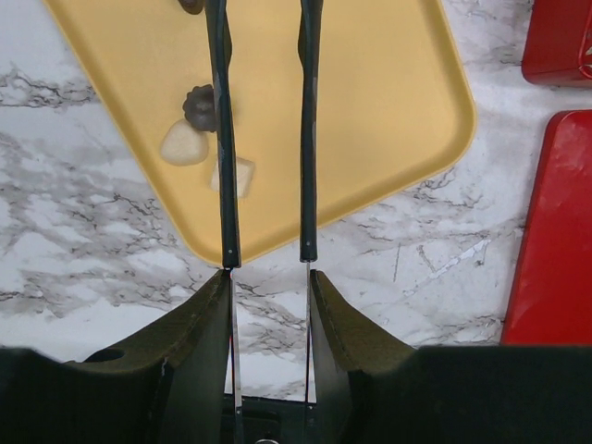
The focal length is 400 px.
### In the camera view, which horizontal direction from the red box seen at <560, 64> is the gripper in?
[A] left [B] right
[A] left

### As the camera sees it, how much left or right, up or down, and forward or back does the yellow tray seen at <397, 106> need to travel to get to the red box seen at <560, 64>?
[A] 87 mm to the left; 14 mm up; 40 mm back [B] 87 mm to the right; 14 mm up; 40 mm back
[B] 87 mm to the right; 14 mm up; 40 mm back

